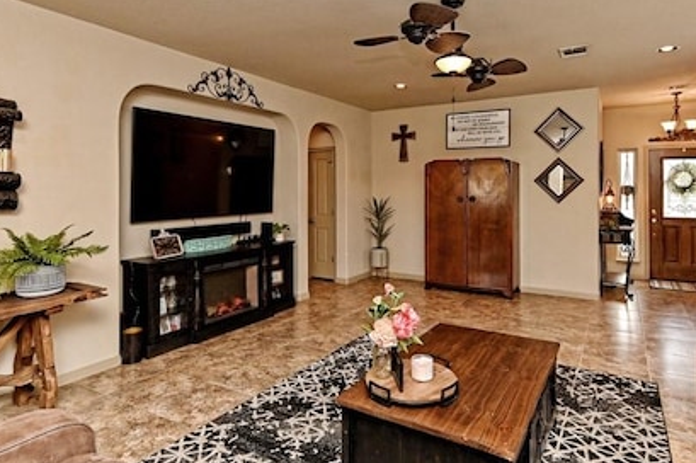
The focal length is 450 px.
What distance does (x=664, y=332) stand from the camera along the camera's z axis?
423 cm

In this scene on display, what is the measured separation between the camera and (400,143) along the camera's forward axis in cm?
669

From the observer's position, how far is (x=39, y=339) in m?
2.96

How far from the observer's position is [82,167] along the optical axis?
134 inches

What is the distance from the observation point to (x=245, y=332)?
4.55 m

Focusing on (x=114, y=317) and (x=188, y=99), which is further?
(x=188, y=99)

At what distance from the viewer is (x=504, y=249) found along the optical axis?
18.2ft

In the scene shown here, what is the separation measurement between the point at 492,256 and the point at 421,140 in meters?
2.05

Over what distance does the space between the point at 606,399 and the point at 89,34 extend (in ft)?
14.7

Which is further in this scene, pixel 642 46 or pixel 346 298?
pixel 346 298

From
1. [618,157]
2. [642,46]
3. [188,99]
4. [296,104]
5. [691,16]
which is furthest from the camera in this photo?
[618,157]

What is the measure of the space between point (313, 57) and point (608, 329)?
3.90 meters

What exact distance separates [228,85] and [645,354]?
455 cm

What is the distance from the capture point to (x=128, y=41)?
142 inches

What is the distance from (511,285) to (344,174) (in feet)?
8.90

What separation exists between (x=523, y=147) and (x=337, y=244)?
9.59 feet

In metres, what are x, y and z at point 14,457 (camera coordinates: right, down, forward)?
(-1.05, 0.70, 1.56)

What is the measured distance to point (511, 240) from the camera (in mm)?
5514

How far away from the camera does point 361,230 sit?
6.84 m

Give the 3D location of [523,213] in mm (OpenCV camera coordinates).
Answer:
(2392, -264, 5924)

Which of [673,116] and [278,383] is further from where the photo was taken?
[673,116]

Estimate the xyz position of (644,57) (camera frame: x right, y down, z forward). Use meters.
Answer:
(2.82, -1.66, 3.94)

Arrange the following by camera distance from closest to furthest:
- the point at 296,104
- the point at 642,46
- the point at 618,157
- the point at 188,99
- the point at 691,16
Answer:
1. the point at 691,16
2. the point at 642,46
3. the point at 188,99
4. the point at 296,104
5. the point at 618,157
